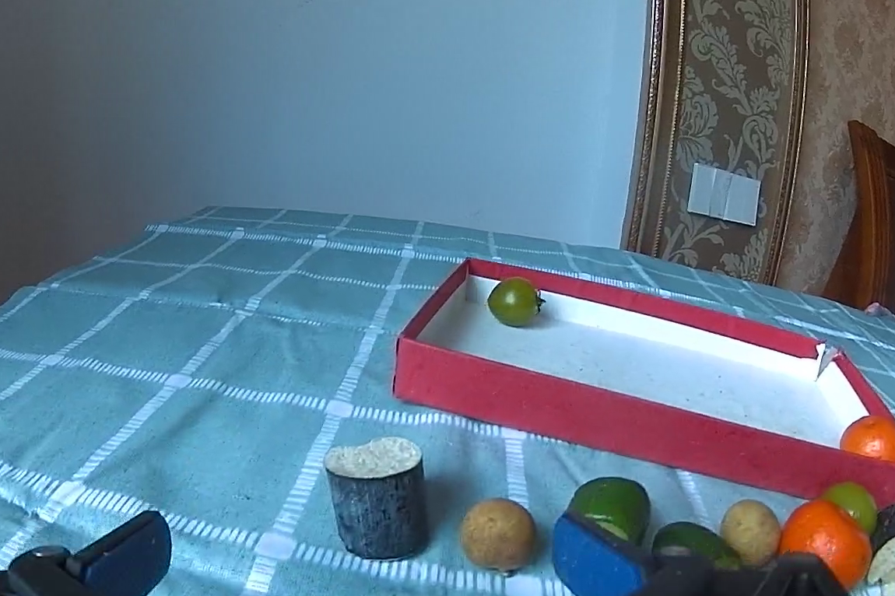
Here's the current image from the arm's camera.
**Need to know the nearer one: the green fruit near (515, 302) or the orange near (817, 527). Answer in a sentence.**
Of the green fruit near (515, 302) and the orange near (817, 527), the lower depth value goes to the orange.

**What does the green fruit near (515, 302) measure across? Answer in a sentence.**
Measured across, the green fruit near (515, 302) comes to 1.4 inches.

